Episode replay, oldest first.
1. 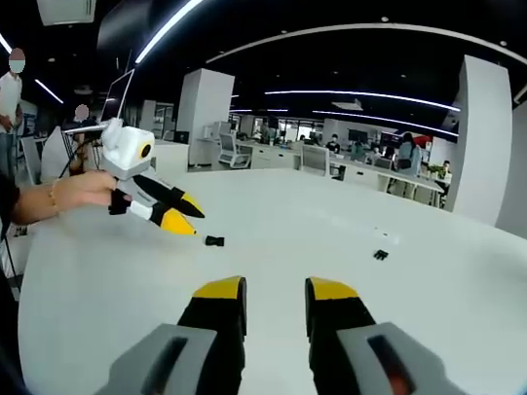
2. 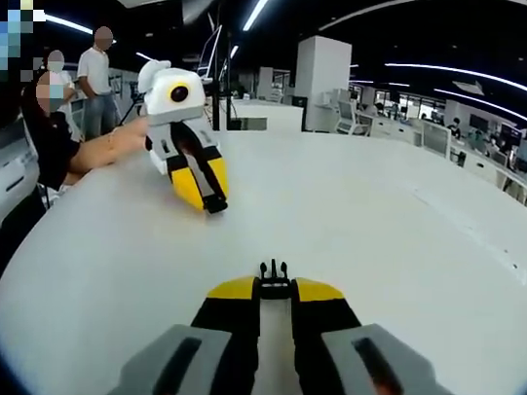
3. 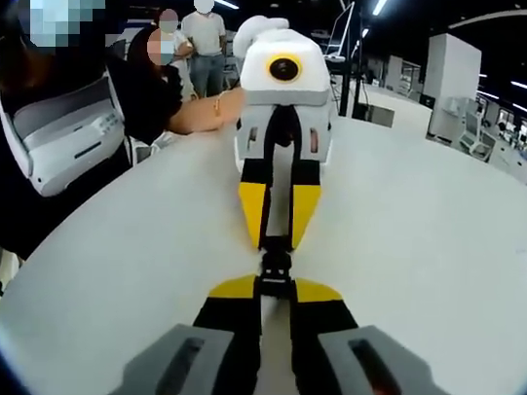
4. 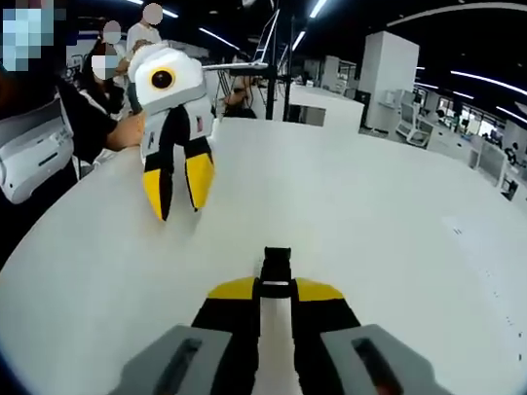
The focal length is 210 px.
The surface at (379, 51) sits 122.0 inches from the camera.
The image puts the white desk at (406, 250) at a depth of 7.3 inches.
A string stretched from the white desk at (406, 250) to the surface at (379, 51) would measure 195.9 inches.
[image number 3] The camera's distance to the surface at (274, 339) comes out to 4.1 inches.
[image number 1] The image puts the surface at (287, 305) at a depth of 8.0 inches.
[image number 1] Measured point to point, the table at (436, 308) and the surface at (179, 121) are 224.4 inches apart.
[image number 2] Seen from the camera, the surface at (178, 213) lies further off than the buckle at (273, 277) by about 3.0 inches.
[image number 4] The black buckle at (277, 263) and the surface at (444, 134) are 117.2 inches apart.
